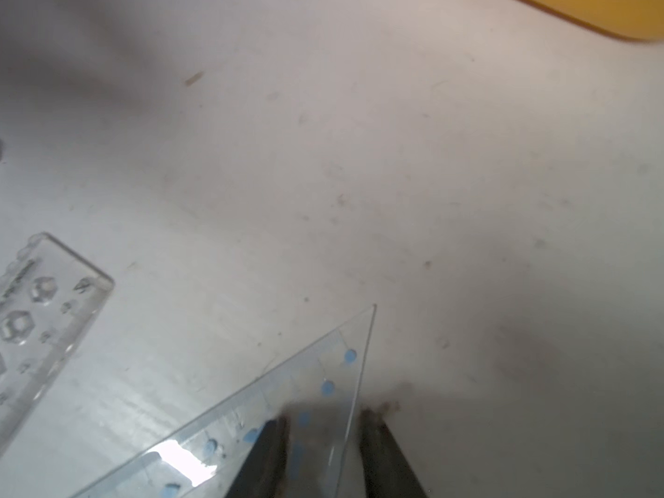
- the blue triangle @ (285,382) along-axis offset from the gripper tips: 0.9cm
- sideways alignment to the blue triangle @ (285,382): left 1.2cm
